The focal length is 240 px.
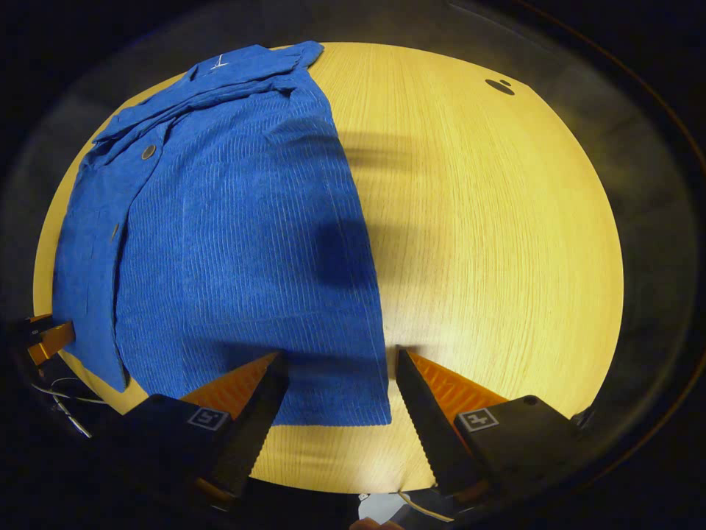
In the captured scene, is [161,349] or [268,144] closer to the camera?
[161,349]

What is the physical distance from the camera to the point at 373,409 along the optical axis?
134mm

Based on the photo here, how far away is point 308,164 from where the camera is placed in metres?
0.166

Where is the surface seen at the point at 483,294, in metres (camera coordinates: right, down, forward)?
(0.096, 0.024, 0.153)

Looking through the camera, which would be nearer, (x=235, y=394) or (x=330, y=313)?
(x=235, y=394)

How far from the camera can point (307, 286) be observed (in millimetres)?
149

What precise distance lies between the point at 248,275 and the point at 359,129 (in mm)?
170

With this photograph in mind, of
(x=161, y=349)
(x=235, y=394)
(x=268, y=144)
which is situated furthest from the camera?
(x=268, y=144)

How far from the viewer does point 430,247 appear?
0.519 ft

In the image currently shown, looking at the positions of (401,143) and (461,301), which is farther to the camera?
(401,143)

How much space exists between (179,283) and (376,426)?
19.4 cm

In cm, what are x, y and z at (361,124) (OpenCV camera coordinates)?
(1.0, -14.8, 18.3)

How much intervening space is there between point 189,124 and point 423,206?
0.274 m

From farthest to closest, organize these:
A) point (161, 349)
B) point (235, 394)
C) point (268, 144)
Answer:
point (268, 144) > point (161, 349) > point (235, 394)

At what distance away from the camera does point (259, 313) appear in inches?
5.67

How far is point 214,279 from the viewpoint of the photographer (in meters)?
0.147

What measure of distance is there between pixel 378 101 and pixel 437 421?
0.298m

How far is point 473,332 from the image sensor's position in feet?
0.485

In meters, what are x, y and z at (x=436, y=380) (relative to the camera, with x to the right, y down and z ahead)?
(0.045, 0.069, 0.106)

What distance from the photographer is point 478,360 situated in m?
0.144

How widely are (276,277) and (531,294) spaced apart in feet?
0.661

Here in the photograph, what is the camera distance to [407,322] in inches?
5.88

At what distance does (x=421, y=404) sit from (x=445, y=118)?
280mm
